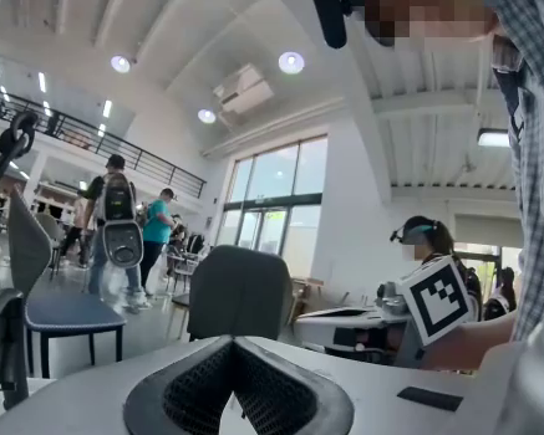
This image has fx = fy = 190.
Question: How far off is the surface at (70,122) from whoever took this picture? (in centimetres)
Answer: 291.4 centimetres.

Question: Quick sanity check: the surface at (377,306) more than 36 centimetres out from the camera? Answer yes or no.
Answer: No.

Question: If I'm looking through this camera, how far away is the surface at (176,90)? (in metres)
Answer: 4.581 metres.

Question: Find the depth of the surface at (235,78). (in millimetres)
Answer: 4121 millimetres.

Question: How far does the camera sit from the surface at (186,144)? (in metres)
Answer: 5.568 metres.

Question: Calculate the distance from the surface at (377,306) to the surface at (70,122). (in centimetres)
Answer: 634.4 centimetres.

